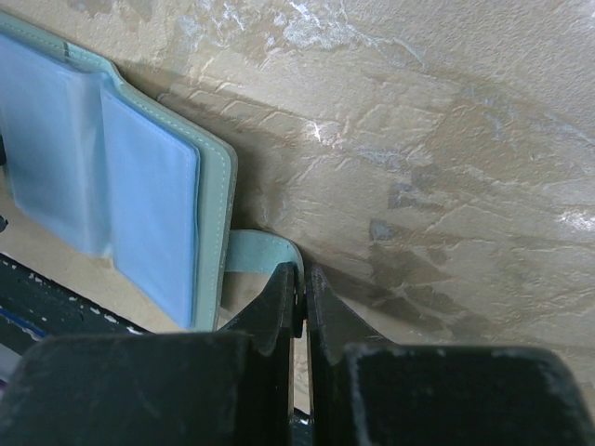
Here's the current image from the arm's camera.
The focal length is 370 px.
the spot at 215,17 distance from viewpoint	5 in
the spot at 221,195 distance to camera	5 in
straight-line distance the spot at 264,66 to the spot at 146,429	5 in
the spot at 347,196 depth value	5 in
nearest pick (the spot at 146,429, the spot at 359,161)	the spot at 146,429
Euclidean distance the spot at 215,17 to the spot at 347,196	3 in
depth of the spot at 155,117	5 in
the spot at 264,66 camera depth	5 in
